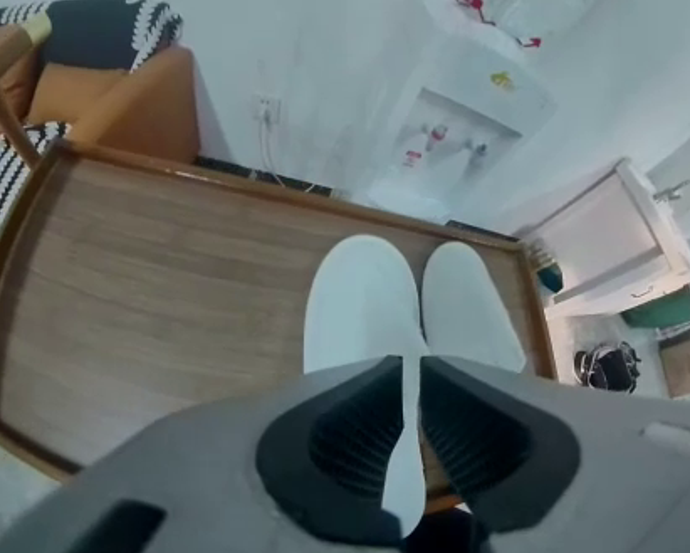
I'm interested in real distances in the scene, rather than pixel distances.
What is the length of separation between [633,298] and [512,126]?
1.335 meters

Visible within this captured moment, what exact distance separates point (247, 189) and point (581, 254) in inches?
51.33

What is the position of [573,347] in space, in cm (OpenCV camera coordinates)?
(131.2, 48.9, 112.6)

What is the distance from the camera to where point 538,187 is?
2.704 feet

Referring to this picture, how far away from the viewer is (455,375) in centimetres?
8.7

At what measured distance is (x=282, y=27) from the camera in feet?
1.507

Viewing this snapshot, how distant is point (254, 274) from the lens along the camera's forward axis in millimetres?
238

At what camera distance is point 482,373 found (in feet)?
0.277

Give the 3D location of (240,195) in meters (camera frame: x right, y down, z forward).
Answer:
(-0.110, -0.080, 0.255)

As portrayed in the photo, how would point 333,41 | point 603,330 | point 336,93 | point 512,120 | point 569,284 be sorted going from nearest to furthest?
point 512,120 → point 333,41 → point 336,93 → point 569,284 → point 603,330

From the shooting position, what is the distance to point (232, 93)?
0.648m

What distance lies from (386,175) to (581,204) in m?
1.012

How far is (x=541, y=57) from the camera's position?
37.7 centimetres

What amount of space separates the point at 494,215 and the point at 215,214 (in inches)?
46.36

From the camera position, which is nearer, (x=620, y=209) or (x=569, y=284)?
(x=620, y=209)

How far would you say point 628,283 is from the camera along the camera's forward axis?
0.627 m

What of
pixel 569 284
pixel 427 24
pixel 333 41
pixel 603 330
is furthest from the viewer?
pixel 603 330

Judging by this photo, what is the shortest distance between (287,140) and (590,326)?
6.687 ft

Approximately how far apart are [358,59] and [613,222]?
1159 mm

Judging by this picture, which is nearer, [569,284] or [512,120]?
[512,120]

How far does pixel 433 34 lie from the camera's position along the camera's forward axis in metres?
0.237

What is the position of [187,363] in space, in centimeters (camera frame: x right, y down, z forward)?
(-13.1, 7.4, 20.4)

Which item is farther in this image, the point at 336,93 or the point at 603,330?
the point at 603,330
